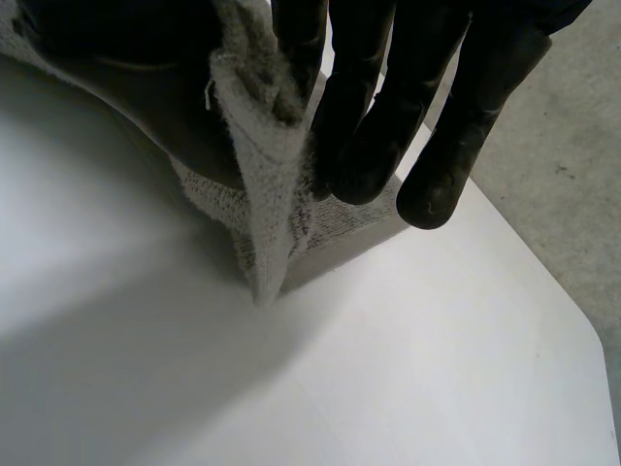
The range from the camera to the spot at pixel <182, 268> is 186 millimeters.
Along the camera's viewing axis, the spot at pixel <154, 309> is 167 millimeters out.
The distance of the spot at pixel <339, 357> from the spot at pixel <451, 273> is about 192 millimeters.
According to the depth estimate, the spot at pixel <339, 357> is 212 millimeters from the camera.
